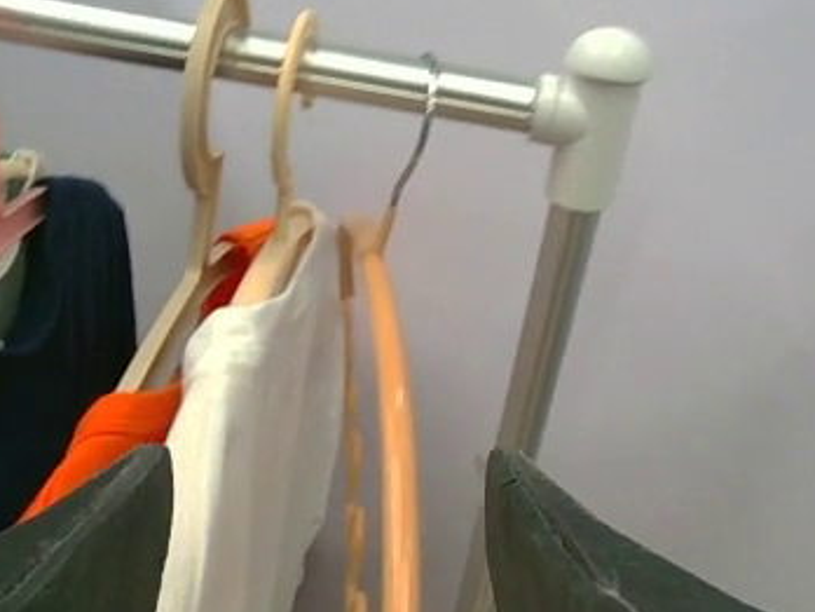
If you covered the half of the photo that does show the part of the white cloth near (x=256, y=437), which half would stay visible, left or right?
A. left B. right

B.

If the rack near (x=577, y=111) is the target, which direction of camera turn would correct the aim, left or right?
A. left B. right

B.

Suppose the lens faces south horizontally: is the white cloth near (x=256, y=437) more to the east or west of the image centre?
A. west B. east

B.

